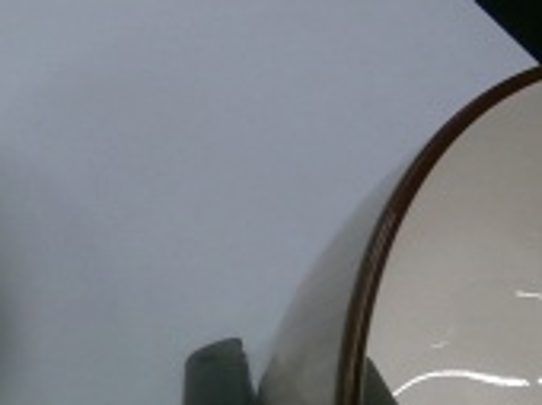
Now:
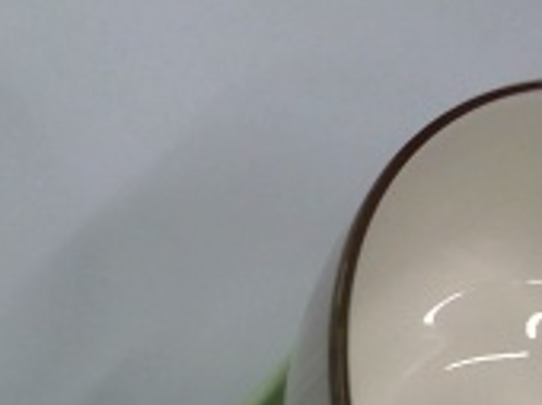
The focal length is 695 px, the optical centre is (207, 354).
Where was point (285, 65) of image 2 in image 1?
[258, 181]
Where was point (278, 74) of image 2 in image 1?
[254, 188]
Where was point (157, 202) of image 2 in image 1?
[171, 279]
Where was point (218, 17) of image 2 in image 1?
[212, 144]
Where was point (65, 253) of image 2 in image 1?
[108, 314]
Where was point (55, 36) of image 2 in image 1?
[99, 155]
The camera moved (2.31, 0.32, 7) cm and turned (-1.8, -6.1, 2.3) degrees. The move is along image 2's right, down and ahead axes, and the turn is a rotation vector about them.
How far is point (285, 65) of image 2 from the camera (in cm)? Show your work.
In image 1: (258, 181)
Lens distortion: small
With the camera's turn undone = (258, 181) rotated by (1.8, 6.1, -2.3) degrees = (326, 152)
Disparity in y = 152 − 65 = 87 px
Pixels from centre = 152 − 354 = -202 px
Depth = (focal length × move down − pixels from centre × move ahead) / disparity = (695 × 0.32 − (-202) × 7) / 87 = (222.4 − (-1414)) / 87 = 1636.4 / 87 = 18.8 cm
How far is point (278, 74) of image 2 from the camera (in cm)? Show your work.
In image 1: (254, 188)
Lens distortion: small
With the camera's turn undone = (254, 188) rotated by (1.8, 6.1, -2.3) degrees = (323, 159)
Disparity in y = 159 − 74 = 85 px
Pixels from centre = 159 − 354 = -195 px
Depth = (focal length × move down − pixels from centre × move ahead) / disparity = (695 × 0.32 − (-195) × 7) / 85 = (222.4 − (-1365)) / 85 = 1587.4 / 85 = 18.7 cm
